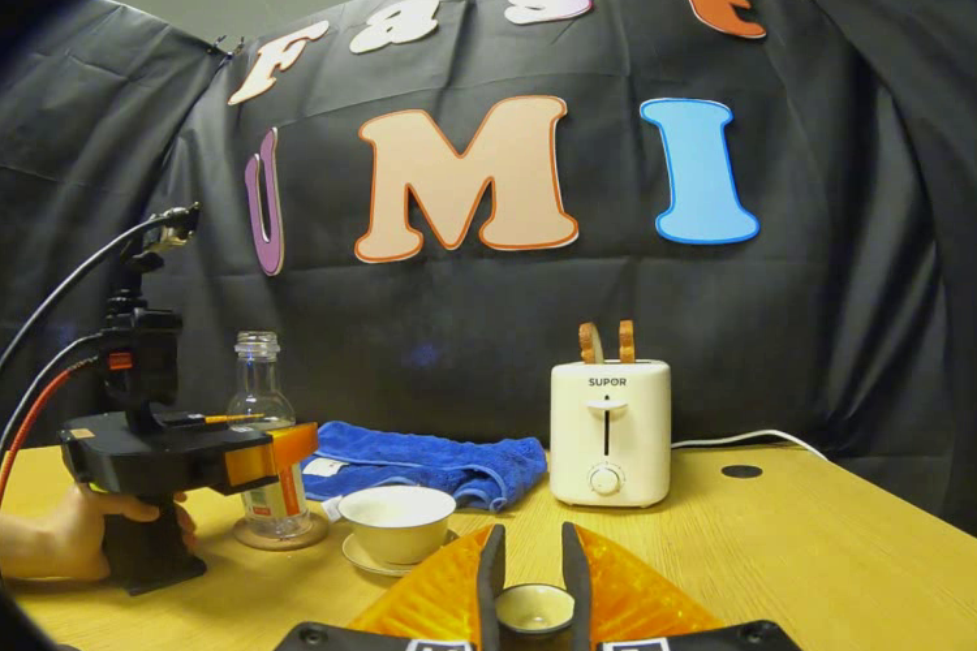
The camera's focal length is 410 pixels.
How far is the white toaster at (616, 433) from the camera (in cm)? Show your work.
True size ~ 12.7 cm
Edges: (550, 433), (670, 433)
Size in the image = 670 - 550 = 120 px
Depth = focal length * true size / size in the image = 410 * 12.7 / 120 = 43.4 cm
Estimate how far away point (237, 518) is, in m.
0.324
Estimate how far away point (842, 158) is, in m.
0.510
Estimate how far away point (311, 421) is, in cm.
75.5
